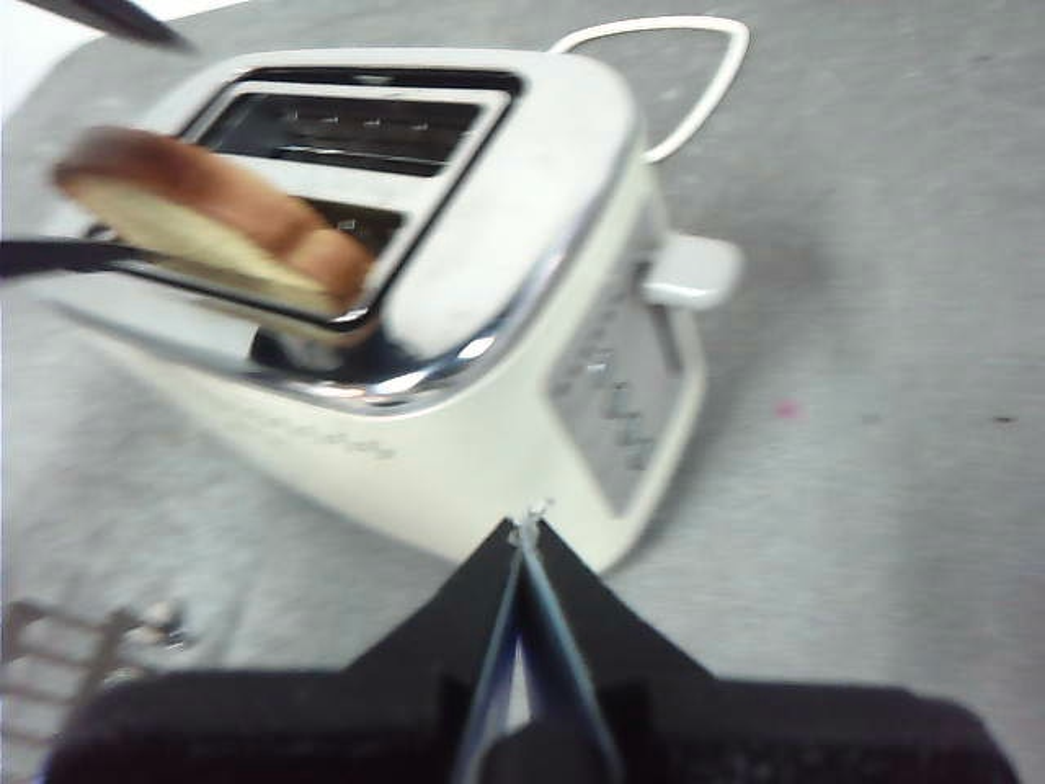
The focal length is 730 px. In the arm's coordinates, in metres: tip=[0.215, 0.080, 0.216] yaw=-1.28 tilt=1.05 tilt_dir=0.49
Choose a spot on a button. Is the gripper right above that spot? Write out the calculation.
Button: at (696, 270)
Spot straight below the gripper: (700, 760)
Gap right in the image ≈ 0.035 m
Gap up in the image ≈ 0.126 m
Image right, in the arm's axes = (cos(yaw), sin(yaw)) = (cos(-1.28), sin(-1.28)) = (0.287, -0.958)
Image up, in the arm's axes = (-sin(yaw), cos(yaw)) = (0.958, 0.287)
Move = gap right × image right + gap up × image up = 0.035 × (0.287, -0.958) + 0.126 × (0.958, 0.287) = (0.131, 0.003) m
New position = tip + move = (0.215, 0.080) + (0.131, 0.003) = (0.346, 0.083) m
Distance to move = √(0.131² + 0.003²) = 0.131 m
Lined up (within 0.02 m)? 0.131 ≥ 0.02, so no
